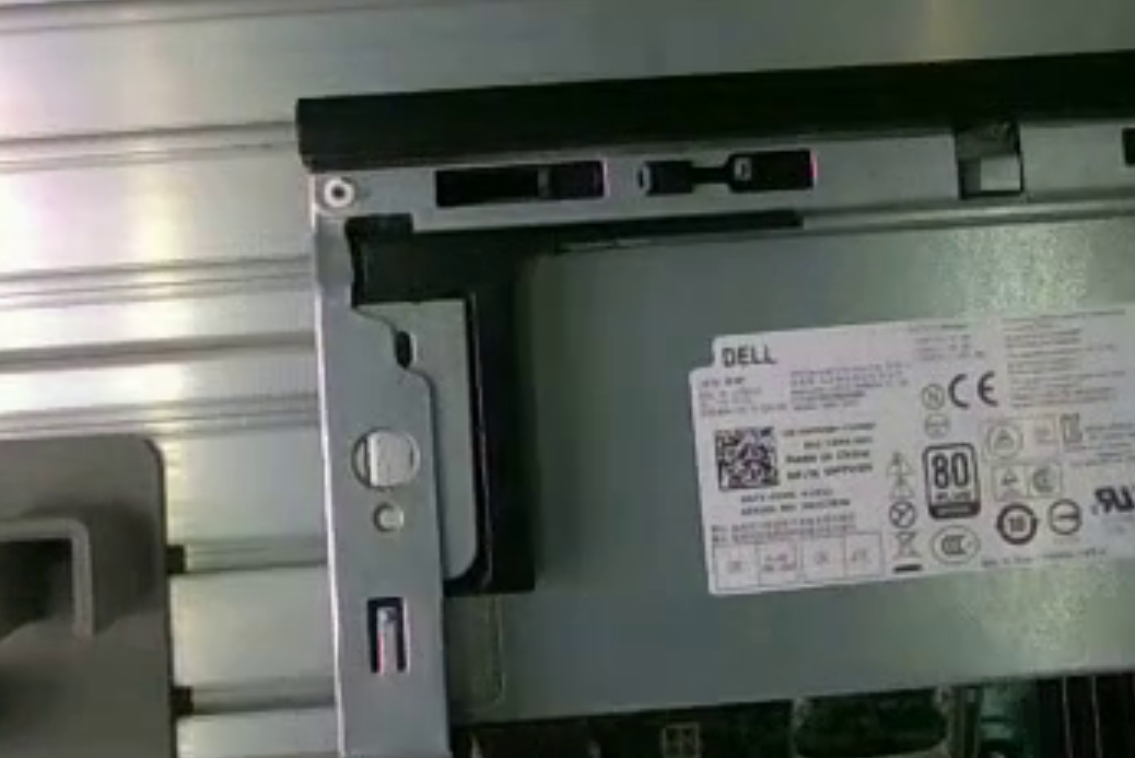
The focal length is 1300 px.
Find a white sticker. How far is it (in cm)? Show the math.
Pixel: (910, 447)
Edges: (915, 322), (938, 574)
Size in pixels = √((938 - 915)² + (574 - 322)²) = 253 px
Physical size ≈ 4.2 cm
Depth = focal length × physical size / size in pixels = 1300 × 4.2 / 253 = 21.6 cm
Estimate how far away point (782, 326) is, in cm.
21.5
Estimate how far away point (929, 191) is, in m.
0.208
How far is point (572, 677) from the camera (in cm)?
21.1
